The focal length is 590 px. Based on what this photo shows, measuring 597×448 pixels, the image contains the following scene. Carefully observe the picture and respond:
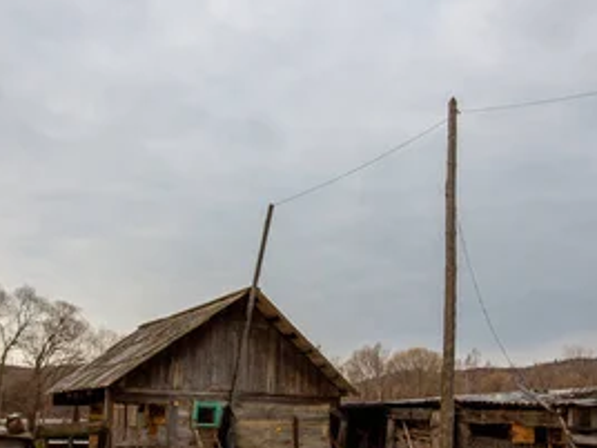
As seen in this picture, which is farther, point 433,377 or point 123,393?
point 433,377

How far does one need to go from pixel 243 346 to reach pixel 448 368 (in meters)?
6.49

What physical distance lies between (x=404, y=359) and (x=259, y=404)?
201 feet

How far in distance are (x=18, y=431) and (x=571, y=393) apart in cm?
1629

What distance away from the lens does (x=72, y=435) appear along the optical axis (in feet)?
50.0

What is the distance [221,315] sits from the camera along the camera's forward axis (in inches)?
711

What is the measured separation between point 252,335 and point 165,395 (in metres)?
3.24

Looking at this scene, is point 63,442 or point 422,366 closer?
point 63,442

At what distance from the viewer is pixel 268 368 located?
1813cm

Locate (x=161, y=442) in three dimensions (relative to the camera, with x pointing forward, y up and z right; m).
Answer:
(15.95, -6.22, -3.83)

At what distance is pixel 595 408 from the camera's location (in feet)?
51.9

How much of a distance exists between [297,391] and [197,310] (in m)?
4.18

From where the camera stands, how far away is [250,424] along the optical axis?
55.5 feet

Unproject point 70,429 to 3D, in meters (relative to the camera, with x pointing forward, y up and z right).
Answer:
(15.17, -5.52, -6.01)

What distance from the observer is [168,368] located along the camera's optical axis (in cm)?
1688

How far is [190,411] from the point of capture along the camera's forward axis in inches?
657

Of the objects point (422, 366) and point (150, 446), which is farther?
point (422, 366)

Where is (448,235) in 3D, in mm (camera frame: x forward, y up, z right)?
(15042, -421, 3857)

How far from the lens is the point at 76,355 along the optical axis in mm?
68970

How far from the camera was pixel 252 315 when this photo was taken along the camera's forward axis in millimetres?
18248

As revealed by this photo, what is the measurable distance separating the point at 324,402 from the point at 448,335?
628 cm
